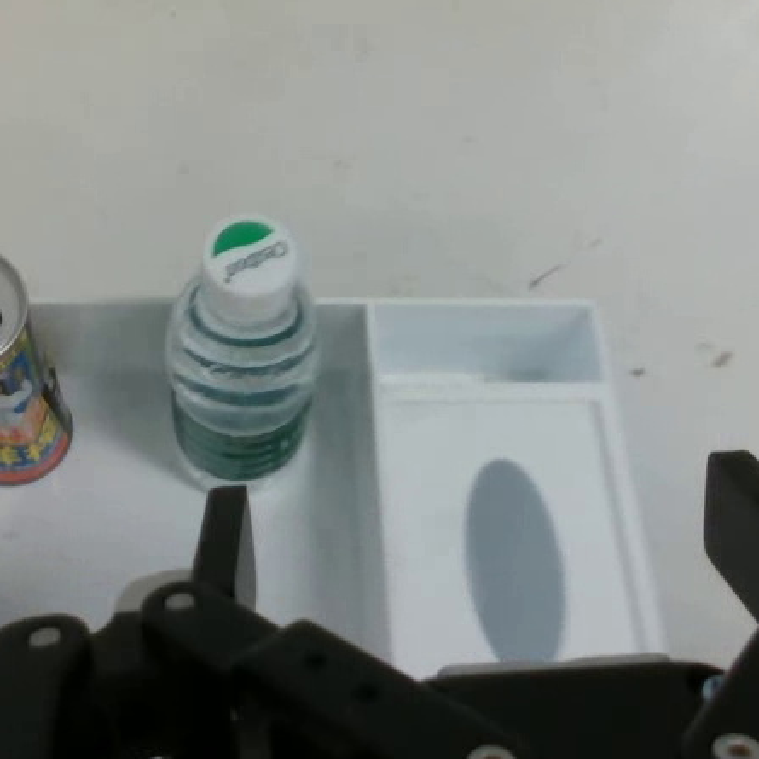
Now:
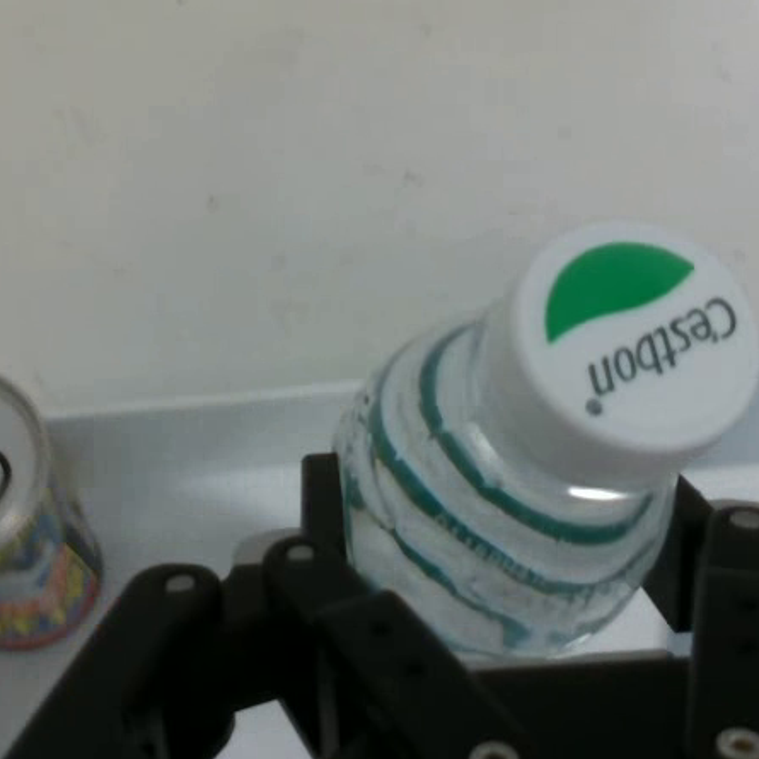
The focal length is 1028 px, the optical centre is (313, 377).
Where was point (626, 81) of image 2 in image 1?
[521, 101]
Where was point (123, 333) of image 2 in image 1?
[103, 264]
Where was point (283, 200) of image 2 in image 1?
[238, 173]
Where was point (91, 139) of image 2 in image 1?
[92, 115]
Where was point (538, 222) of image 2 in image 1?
[436, 206]
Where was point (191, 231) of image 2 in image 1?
[163, 191]
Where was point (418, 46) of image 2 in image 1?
[358, 62]
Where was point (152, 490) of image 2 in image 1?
[112, 379]
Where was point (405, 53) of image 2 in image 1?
[347, 67]
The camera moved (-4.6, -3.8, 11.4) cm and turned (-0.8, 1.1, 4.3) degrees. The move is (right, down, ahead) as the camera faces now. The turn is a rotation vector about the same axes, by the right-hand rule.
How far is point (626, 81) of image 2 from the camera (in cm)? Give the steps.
Match in image 1: (521, 101)
Lens distortion: small
Corrected for the turn = (521, 101) rotated by (0.8, -1.1, -4.3) degrees = (480, 72)
Shift in x = 480 - 626 = -146 px
Pixels from centre = 480 - 313 = 167 px
Depth = (focal length * move right - pixels from centre * move ahead) / shift = (1028 * (-4.6) - 167 * 11.4) / (-146) = (-4728.8 - 1903.8) / (-146) = -6632.6 / (-146) = 45.4 cm
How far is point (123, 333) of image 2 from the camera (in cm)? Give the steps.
Match in image 1: (103, 264)
Lens distortion: small
Corrected for the turn = (103, 264) rotated by (0.8, -1.1, -4.3) degrees = (74, 266)
Shift in y = 266 - 333 = -67 px
Pixels from centre = 266 - 377 = -111 px
Depth = (focal length * move down - pixels from centre * move ahead) / shift = (1028 * (-3.8) - (-111) * 11.4) / (-67) = (-3906.4 - (-1265.4)) / (-67) = -2641 / (-67) = 39.4 cm
